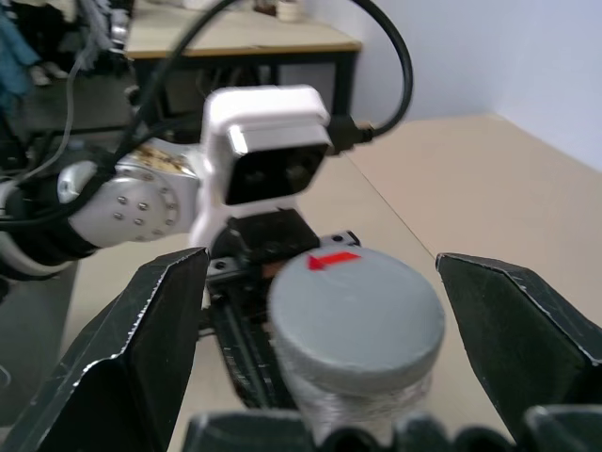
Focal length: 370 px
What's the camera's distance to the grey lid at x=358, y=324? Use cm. 9.2 cm
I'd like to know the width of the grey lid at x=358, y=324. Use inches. 1.8 in
